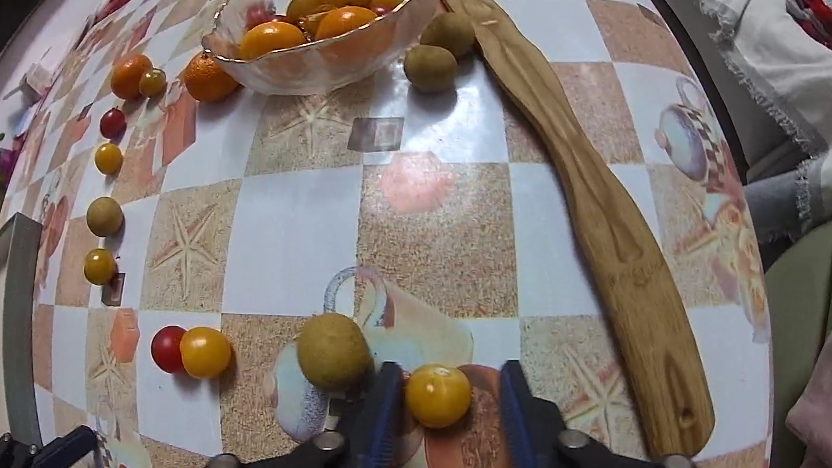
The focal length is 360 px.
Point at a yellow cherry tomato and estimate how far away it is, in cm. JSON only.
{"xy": [439, 393], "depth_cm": 10.9}
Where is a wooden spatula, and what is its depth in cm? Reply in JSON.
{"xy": [633, 281], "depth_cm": 12.1}
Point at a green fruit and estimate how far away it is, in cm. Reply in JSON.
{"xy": [429, 68], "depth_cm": 13.8}
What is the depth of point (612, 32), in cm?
15.6
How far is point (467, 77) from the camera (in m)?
0.16
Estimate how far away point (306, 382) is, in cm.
12.7
